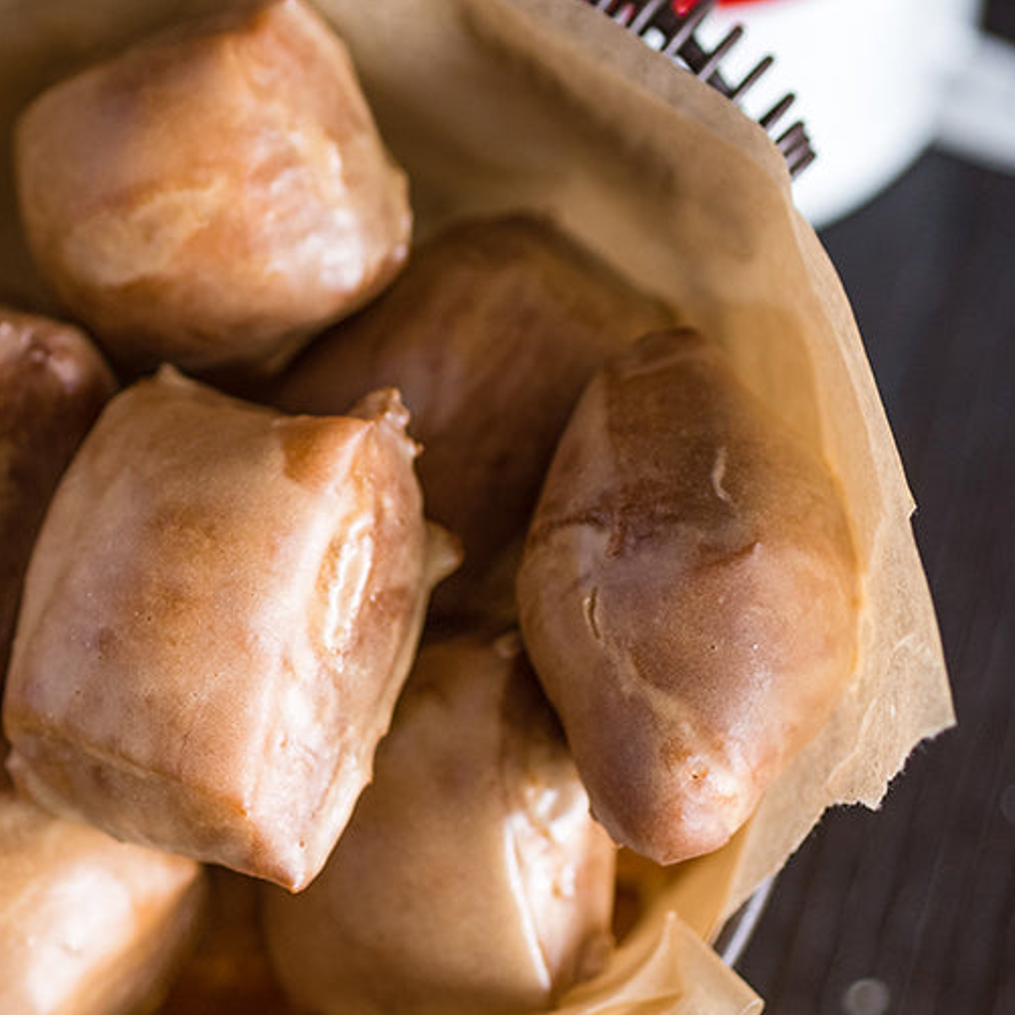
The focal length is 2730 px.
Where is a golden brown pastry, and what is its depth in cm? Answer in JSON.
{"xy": [687, 598], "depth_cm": 31.9}
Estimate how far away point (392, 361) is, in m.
0.359
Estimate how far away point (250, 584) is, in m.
0.320
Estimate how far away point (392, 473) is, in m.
0.330
